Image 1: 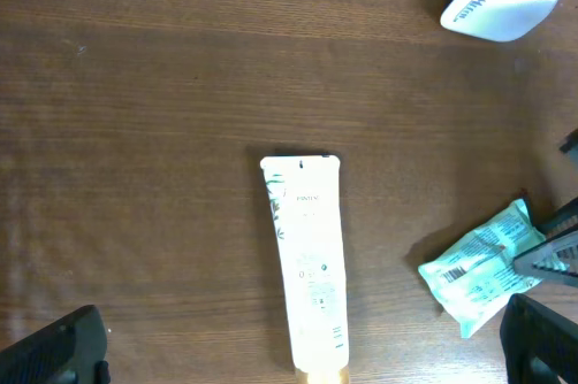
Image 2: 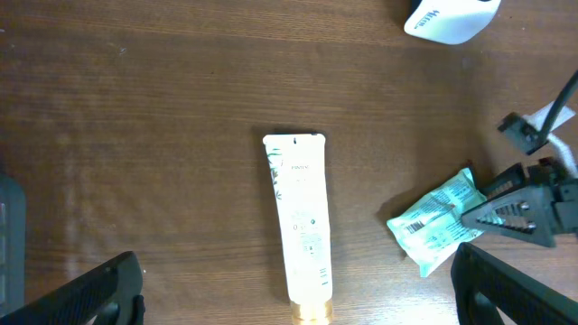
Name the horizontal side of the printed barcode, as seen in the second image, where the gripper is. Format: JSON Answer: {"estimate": "left"}
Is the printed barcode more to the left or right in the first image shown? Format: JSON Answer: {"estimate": "right"}
